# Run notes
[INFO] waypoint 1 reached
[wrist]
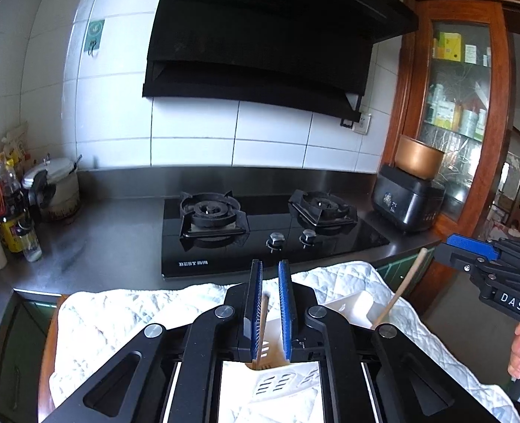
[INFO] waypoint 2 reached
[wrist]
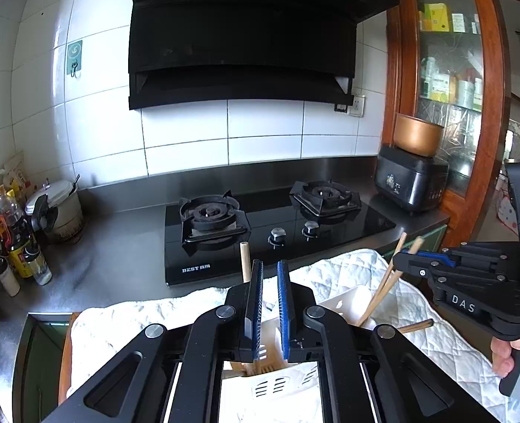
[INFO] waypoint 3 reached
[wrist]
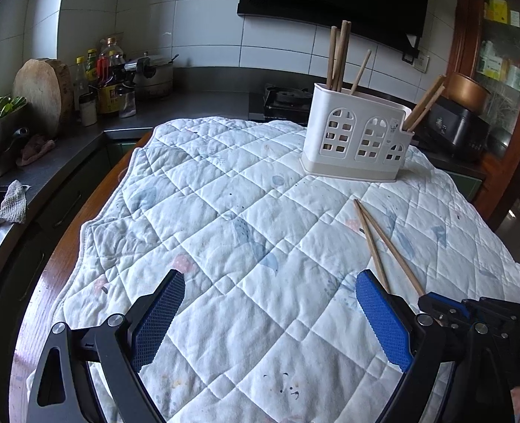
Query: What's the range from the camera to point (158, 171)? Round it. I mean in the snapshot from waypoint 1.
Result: 82 cm.
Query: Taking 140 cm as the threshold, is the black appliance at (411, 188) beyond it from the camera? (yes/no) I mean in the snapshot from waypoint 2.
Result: No.
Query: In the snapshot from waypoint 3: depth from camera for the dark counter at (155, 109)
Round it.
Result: 70 cm.
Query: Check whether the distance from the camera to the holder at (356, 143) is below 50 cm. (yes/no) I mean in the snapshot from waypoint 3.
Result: Yes.
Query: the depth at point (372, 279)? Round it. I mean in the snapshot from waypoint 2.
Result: 47 cm.
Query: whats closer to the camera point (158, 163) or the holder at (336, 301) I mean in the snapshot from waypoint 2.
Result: The holder at (336, 301).
